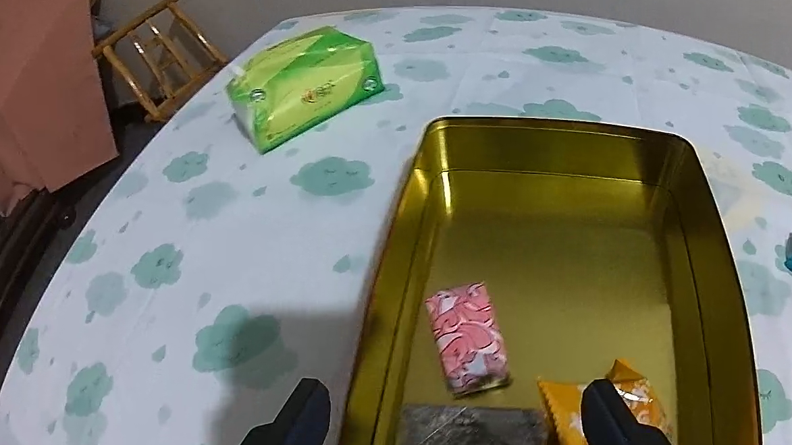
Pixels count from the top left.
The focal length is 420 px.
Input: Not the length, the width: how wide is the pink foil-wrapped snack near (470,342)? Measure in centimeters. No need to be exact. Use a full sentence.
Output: Side to side, the width of the pink foil-wrapped snack near (470,342) is about 3 centimeters.
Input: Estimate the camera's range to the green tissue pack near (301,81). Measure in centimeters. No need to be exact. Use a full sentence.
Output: The green tissue pack near (301,81) lies at roughly 32 centimeters from the camera.
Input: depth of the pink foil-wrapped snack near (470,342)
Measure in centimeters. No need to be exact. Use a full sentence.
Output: Relative to the camera, the pink foil-wrapped snack near (470,342) sits at a depth of 19 centimeters.
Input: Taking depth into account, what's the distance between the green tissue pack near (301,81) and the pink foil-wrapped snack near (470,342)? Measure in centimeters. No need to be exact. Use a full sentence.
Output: The green tissue pack near (301,81) and the pink foil-wrapped snack near (470,342) are 28 centimeters apart.
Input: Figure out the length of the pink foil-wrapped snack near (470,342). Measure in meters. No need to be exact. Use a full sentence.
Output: The actual length of the pink foil-wrapped snack near (470,342) is close to 0.05 meters.
